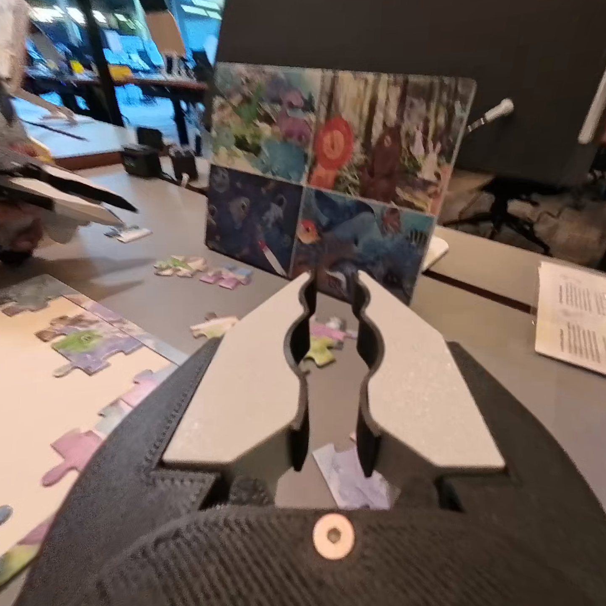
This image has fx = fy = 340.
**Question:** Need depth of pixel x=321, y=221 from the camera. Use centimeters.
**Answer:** That's 37.6 cm.

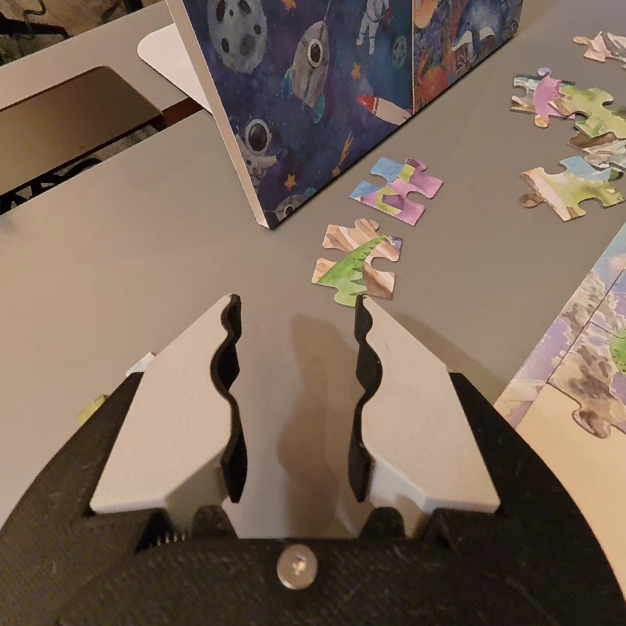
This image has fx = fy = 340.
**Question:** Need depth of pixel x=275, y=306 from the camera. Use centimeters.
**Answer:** That's 19.3 cm.

